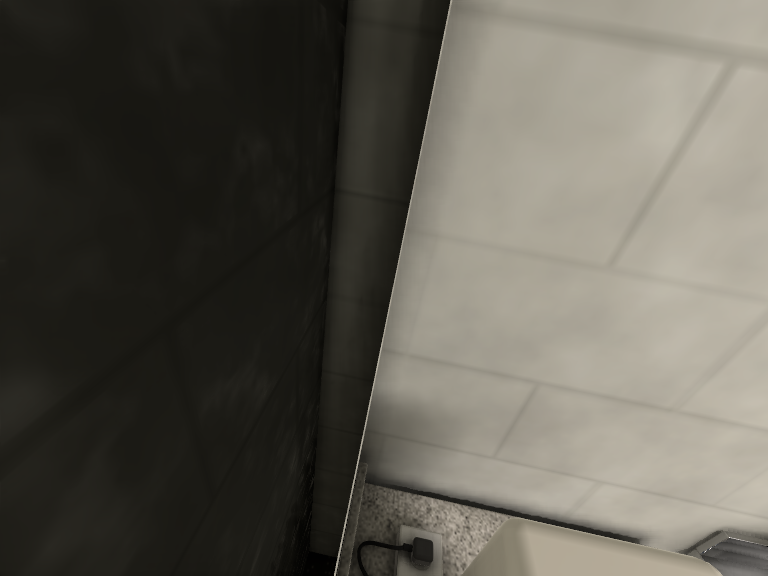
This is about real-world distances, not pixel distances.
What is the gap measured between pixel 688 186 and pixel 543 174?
140 millimetres

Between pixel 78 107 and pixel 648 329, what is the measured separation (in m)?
0.539

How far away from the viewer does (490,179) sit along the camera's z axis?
0.327 meters

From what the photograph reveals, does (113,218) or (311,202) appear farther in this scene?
(311,202)

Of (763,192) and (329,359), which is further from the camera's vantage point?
(329,359)

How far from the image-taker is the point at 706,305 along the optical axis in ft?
1.199

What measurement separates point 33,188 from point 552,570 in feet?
1.226

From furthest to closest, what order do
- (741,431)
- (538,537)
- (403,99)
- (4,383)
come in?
(741,431) → (403,99) → (538,537) → (4,383)

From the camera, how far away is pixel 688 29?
0.821ft

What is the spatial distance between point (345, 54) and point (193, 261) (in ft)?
1.153

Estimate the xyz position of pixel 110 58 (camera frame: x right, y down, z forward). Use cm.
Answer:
(-10.2, -8.5, 11.4)

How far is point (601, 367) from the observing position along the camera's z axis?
430 mm

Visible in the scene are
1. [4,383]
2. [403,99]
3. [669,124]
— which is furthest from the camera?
[403,99]

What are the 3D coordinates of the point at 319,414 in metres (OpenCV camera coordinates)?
(-0.159, 0.313, 0.758)

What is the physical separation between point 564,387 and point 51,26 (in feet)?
1.862

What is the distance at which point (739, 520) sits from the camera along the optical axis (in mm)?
561

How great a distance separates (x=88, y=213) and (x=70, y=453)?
0.101m

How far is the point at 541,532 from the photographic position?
0.257 metres

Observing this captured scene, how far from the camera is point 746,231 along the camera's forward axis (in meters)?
0.320

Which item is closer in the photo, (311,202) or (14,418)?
(14,418)

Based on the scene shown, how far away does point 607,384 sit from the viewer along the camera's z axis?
444 mm

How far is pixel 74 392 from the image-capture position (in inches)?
4.96

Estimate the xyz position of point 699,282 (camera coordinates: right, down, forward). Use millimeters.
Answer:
(363, -6, 353)
